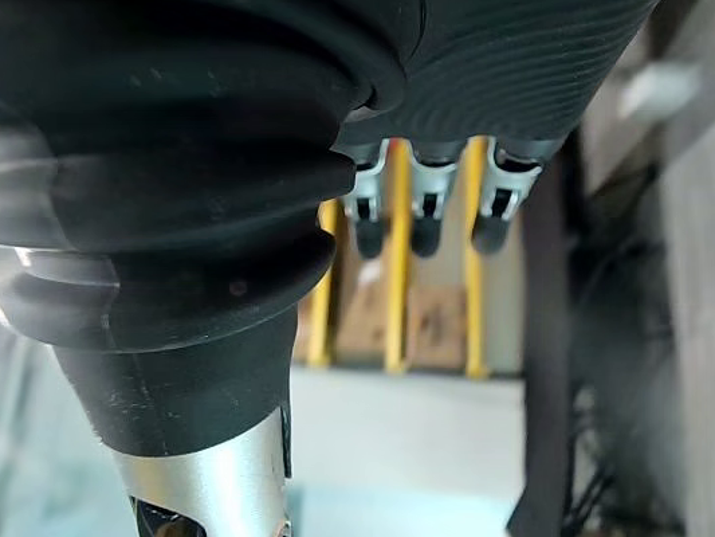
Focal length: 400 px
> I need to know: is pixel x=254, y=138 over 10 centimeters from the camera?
Nope
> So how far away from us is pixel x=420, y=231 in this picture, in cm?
15.4 centimeters
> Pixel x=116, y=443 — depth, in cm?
7.1 centimeters
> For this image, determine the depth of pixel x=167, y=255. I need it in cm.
5.6 centimeters
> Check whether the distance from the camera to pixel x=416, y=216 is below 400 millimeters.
Yep
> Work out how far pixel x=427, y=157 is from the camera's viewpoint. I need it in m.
0.115 meters
